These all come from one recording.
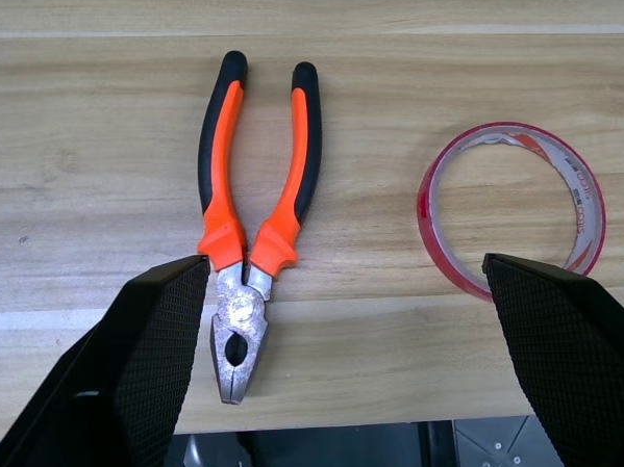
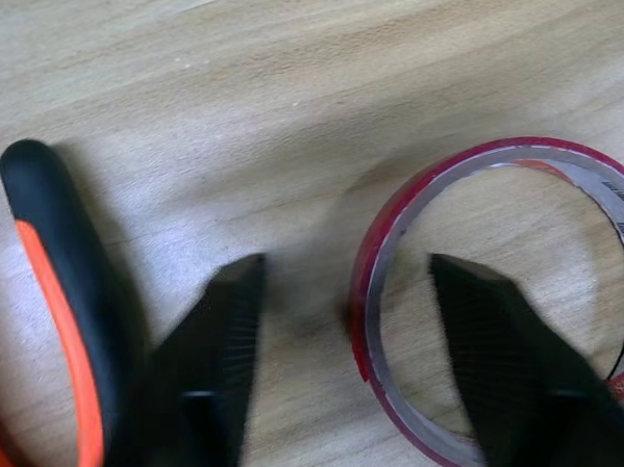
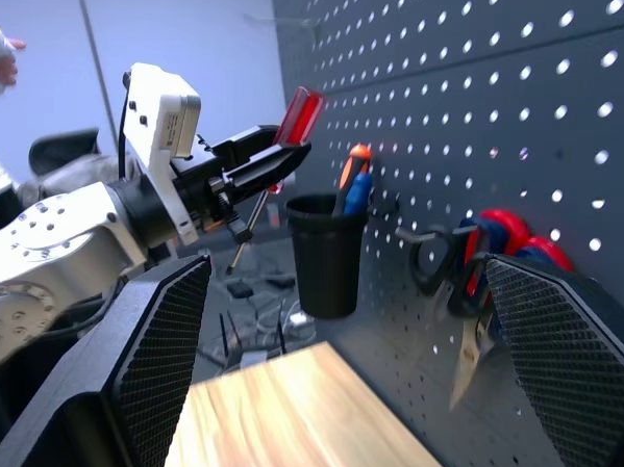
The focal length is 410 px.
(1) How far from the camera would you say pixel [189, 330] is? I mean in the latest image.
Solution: around 8.6 cm
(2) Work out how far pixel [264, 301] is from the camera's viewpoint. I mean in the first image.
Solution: around 17.9 cm
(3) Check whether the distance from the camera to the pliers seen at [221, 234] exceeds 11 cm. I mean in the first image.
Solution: yes
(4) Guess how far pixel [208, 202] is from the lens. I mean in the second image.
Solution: around 11.1 cm
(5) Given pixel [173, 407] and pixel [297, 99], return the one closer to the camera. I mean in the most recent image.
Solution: pixel [173, 407]
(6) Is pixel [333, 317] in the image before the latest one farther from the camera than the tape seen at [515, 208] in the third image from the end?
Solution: no
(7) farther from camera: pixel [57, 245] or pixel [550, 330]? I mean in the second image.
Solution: pixel [57, 245]
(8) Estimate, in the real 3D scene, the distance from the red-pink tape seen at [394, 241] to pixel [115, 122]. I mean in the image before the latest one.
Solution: around 8.0 cm
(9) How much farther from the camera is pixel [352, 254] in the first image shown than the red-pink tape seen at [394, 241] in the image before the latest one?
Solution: 10.2 cm
